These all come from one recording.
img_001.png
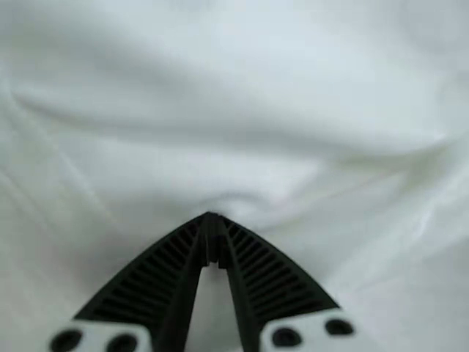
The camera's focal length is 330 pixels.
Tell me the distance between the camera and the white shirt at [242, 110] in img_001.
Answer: 14.2 centimeters
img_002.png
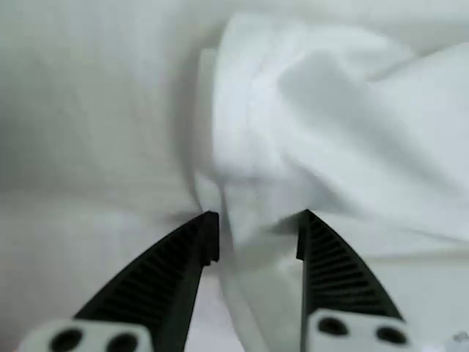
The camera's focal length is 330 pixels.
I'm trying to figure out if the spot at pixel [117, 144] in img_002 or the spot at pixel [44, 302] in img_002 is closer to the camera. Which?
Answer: The spot at pixel [117, 144] in img_002
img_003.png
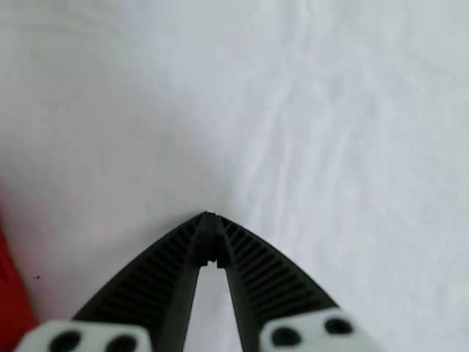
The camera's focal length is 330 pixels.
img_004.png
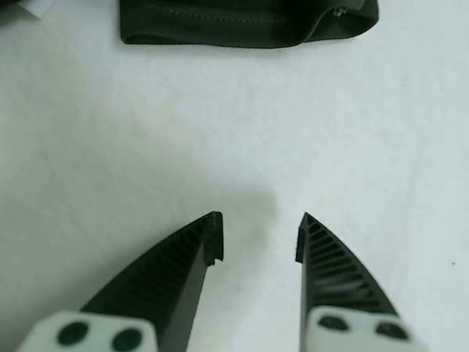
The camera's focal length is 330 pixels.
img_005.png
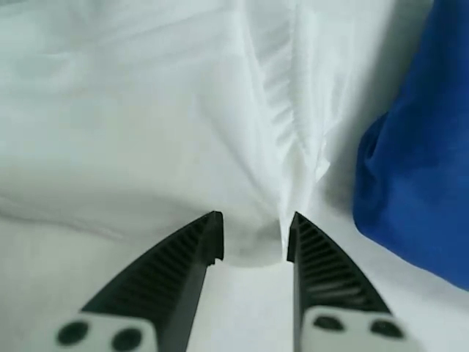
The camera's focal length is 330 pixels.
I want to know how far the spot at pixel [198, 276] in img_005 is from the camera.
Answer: 11.1 centimeters
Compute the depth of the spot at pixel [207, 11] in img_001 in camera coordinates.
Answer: 12.5 centimeters
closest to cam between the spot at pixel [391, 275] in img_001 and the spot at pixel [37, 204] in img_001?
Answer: The spot at pixel [37, 204] in img_001
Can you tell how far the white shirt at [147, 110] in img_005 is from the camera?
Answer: 14.8 centimeters
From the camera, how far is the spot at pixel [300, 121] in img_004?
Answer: 14.3 centimeters
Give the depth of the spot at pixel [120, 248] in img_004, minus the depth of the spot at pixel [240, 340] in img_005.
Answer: -2.5 centimeters
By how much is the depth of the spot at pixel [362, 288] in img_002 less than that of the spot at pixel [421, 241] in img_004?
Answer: 6.0 centimeters
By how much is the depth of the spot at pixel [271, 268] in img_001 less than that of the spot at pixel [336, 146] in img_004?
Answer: 3.4 centimeters
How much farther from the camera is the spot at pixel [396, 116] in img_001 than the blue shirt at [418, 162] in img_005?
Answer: 2.0 centimeters
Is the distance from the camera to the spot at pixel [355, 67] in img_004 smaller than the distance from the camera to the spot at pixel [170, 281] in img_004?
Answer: No
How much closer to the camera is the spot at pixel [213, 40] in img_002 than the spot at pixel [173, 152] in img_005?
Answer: 2.0 centimeters
